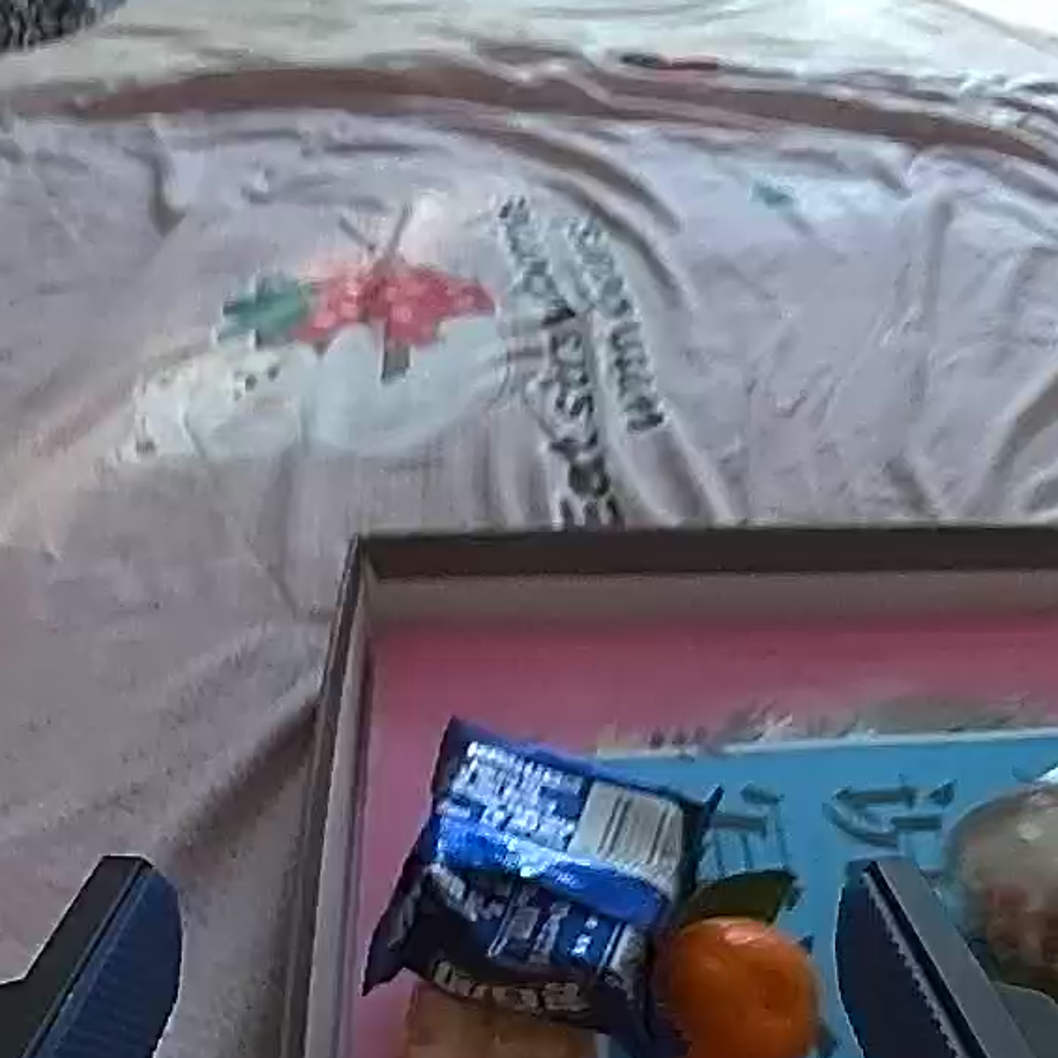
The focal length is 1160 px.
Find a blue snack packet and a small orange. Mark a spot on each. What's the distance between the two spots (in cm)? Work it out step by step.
Blue snack packet: at (542, 881), depth ≈ 21.6 cm
Small orange: at (740, 984), depth ≈ 22.6 cm
Offset across the image ≈ 4.9 cm
Depth offset = 22.6 − 21.6 = 1.0 cm
Total distance = √(offset across the image² + depth offset²) = √(4.9² + 1.0²) = 5.0 cm
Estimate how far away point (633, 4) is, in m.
1.026
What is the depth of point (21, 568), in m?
0.361
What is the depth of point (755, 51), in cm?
88.8
